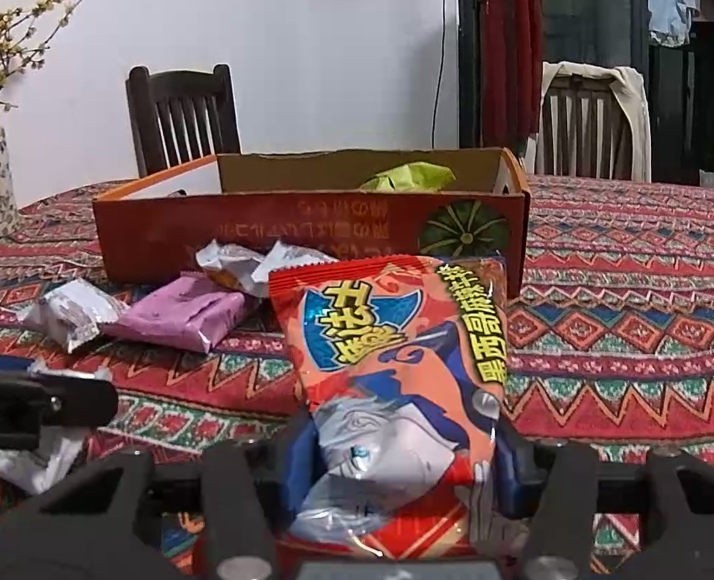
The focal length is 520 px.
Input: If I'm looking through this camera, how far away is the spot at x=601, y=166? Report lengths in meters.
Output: 1.605 meters.
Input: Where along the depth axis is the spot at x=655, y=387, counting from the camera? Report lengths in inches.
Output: 8.8 inches.
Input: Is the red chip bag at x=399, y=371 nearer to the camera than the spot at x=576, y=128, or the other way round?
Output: The red chip bag at x=399, y=371.
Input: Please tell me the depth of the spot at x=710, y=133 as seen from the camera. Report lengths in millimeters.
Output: 3015 millimeters.
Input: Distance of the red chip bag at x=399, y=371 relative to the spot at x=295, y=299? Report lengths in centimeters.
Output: 6.6 centimeters.
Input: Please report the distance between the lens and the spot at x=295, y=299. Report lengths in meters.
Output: 0.192 meters.
